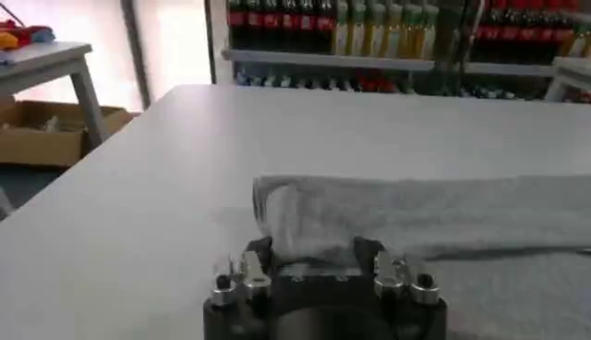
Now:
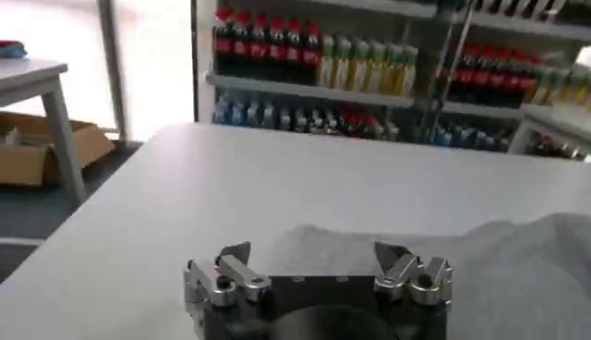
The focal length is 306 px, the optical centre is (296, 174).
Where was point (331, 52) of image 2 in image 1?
[346, 16]
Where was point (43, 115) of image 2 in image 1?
[77, 101]
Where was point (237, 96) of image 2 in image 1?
[254, 71]
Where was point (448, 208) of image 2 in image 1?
[453, 148]
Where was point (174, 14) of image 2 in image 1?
out of view
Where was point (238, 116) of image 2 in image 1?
hidden
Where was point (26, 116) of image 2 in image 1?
[63, 105]
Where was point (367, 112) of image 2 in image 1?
[385, 78]
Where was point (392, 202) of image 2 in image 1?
[395, 144]
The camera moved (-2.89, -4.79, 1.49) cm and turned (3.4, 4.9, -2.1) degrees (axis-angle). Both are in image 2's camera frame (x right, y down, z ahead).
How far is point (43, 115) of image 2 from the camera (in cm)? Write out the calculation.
Match in image 1: (77, 101)
Lens distortion: small
Corrected for the turn = (77, 101) rotated by (-3.4, -4.9, 2.1) degrees = (41, 107)
Shift in y = 107 - 115 = -8 px, too small to triangulate
Estimated depth ≈ 194.0 cm
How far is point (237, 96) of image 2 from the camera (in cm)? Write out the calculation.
Match in image 1: (254, 71)
Lens distortion: small
Corrected for the turn = (254, 71) rotated by (-3.4, -4.9, 2.1) degrees = (231, 88)
Shift in y = 88 - 96 = -8 px, too small to triangulate
Estimated depth ≈ 147.7 cm
